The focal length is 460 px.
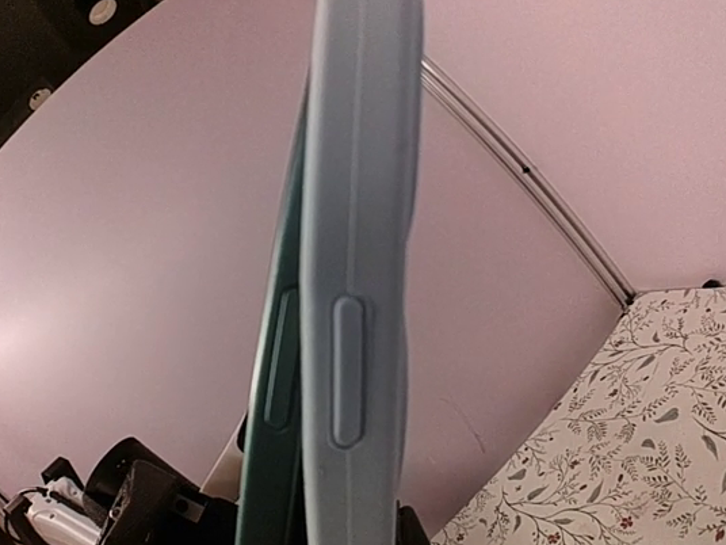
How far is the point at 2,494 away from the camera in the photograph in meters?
0.552

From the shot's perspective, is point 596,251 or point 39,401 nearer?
point 39,401

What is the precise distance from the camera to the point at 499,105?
663 mm

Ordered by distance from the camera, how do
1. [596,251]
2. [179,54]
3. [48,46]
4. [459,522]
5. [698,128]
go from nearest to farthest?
[698,128] → [459,522] → [179,54] → [596,251] → [48,46]

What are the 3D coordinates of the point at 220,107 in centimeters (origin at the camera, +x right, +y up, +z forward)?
(-22.2, 25.7, 66.8)

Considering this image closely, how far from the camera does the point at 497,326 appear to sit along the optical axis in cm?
70.4

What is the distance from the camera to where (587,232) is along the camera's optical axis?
0.712m

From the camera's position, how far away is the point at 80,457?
58.6 centimetres

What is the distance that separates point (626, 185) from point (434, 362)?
1.262 ft

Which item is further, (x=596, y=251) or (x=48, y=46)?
(x=48, y=46)

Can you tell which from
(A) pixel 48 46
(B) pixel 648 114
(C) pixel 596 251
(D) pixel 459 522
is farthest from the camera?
(A) pixel 48 46

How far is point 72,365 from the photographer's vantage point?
0.601 metres

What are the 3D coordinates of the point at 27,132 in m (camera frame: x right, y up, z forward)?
(-0.559, 0.240, 0.609)

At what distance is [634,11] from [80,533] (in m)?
0.714

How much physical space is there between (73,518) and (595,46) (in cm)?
71.4

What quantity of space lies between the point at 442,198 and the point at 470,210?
0.050m

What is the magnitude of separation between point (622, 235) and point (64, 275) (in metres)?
0.866

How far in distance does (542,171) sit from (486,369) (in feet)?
1.084

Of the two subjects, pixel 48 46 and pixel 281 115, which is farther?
pixel 48 46

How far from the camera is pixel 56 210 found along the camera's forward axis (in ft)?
2.012

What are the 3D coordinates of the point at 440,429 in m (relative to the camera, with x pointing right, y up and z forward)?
(0.120, -0.240, 0.676)

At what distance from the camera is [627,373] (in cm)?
54.1

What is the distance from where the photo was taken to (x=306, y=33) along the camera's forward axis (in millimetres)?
700
